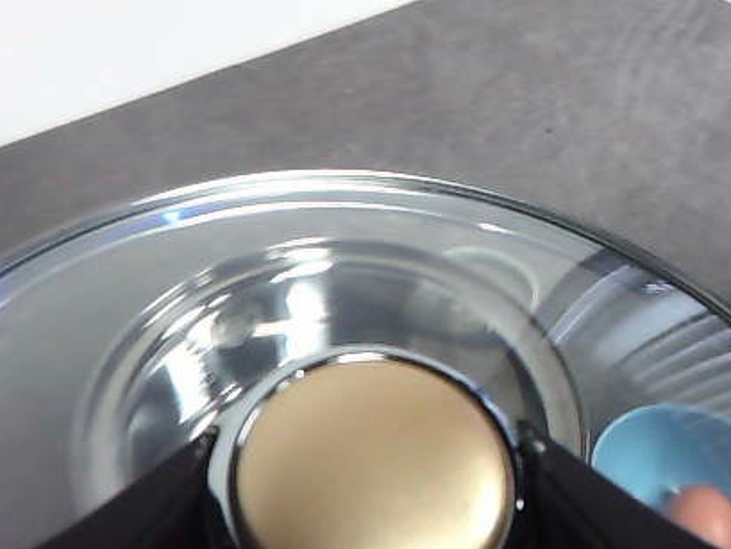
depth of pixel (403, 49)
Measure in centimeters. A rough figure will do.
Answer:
About 90 cm
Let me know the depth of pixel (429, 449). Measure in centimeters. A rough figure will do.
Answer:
About 11 cm
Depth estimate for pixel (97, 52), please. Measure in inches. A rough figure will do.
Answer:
About 31 in
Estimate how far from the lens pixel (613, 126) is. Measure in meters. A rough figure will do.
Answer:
About 0.79 m
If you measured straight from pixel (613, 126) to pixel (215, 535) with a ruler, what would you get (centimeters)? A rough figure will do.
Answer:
About 76 cm
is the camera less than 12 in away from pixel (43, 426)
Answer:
Yes
